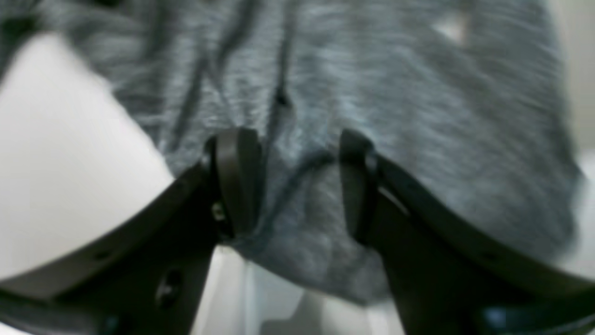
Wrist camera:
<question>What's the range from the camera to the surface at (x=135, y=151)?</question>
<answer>Its depth is about 11.5cm.</answer>
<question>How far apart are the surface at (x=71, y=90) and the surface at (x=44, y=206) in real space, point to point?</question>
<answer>About 5.5cm.</answer>
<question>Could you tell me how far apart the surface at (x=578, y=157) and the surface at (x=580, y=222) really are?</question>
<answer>Looks like 2.9cm.</answer>
